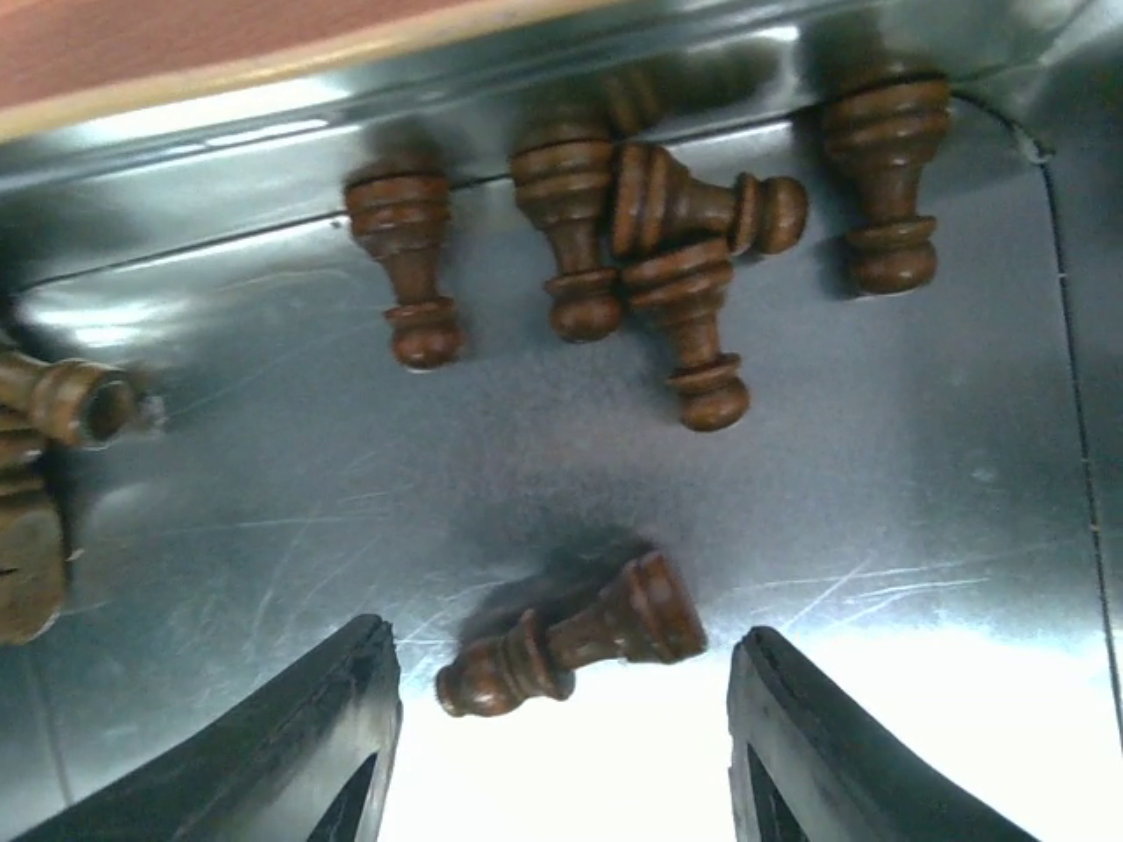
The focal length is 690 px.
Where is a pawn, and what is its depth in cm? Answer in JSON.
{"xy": [664, 206], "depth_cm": 9.2}
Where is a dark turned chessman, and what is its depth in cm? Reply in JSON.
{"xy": [641, 621], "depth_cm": 10.1}
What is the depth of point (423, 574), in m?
0.118
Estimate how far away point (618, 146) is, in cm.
9.4
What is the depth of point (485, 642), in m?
0.112
